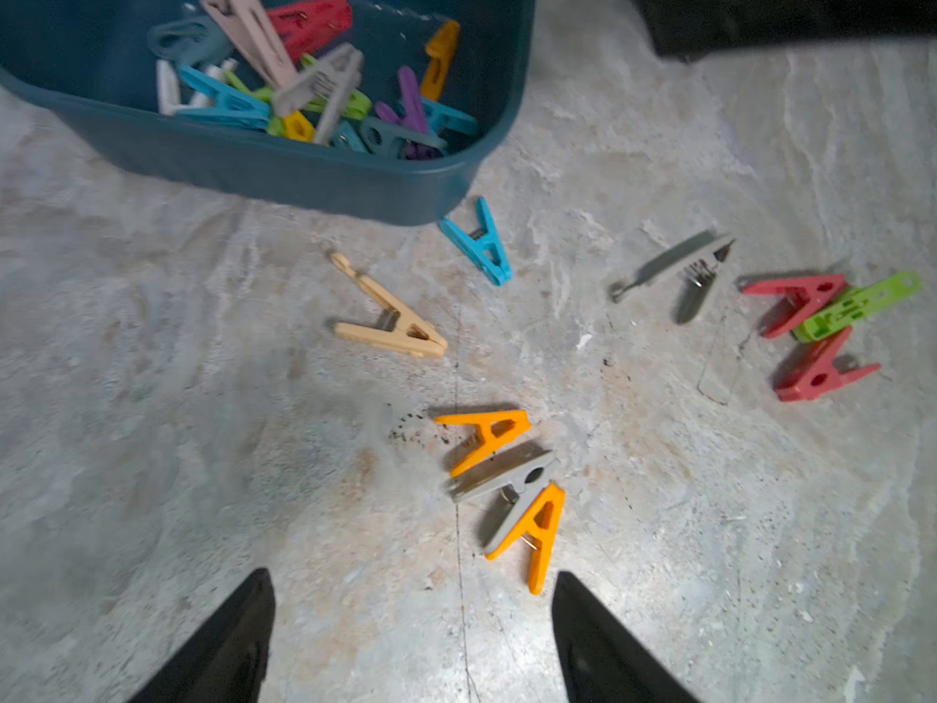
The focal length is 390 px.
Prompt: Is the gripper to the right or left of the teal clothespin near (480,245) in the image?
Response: left

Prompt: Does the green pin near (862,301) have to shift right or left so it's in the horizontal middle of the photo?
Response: left

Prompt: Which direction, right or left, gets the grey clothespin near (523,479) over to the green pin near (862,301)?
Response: right

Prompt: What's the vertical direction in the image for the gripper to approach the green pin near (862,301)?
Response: up

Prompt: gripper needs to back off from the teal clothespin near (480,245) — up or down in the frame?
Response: down

